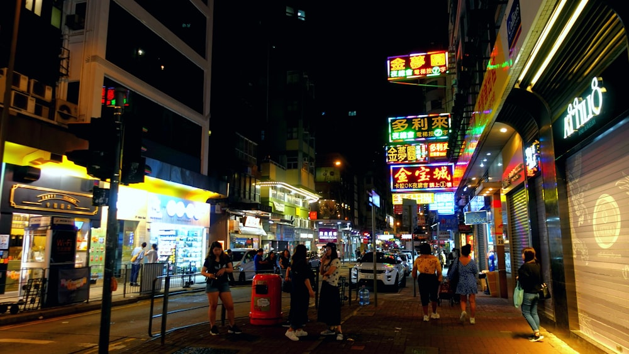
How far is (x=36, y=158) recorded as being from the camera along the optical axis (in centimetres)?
1509

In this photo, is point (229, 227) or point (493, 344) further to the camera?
point (229, 227)

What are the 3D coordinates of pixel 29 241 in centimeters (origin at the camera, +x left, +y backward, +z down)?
(908, -1377, 206)

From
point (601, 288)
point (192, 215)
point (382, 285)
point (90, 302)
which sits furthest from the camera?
point (192, 215)

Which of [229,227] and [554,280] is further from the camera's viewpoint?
[229,227]

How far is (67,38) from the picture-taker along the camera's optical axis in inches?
691

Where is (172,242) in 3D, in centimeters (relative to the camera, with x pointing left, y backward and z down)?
(813, -2480, 375)

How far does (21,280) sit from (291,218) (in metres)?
35.4

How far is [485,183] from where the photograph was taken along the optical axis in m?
14.1

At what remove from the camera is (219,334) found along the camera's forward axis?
8.44 meters

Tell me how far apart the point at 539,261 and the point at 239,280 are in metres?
13.6

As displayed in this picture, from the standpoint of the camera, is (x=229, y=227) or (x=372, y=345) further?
(x=229, y=227)

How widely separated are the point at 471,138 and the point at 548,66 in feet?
22.9

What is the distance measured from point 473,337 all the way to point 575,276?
7.22 ft

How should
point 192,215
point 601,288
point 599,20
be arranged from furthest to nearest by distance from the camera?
point 192,215, point 601,288, point 599,20

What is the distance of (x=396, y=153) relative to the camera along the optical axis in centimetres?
2195

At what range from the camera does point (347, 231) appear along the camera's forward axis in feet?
237

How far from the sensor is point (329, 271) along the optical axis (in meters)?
8.32

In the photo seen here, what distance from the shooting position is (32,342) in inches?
325

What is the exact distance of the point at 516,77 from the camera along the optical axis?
730 cm

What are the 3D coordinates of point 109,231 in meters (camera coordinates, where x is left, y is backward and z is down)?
(2.84, -6.01, 0.76)

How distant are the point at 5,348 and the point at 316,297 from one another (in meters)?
6.65

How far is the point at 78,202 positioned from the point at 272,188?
26.8 m
